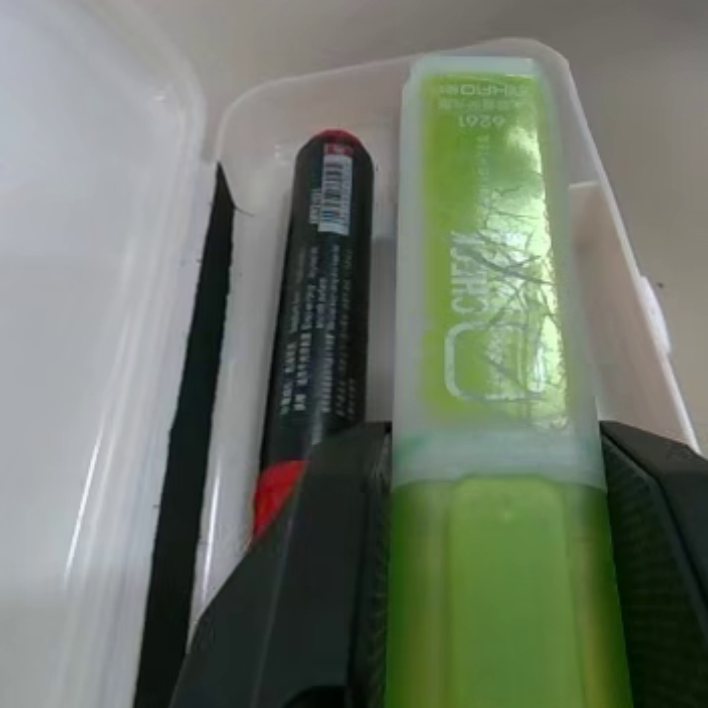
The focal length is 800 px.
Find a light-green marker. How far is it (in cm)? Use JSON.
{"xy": [491, 355], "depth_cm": 9.6}
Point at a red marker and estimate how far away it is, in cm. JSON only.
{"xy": [310, 316], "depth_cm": 14.5}
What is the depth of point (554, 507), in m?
0.08
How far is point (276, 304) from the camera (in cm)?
17.0
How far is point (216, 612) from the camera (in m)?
0.07
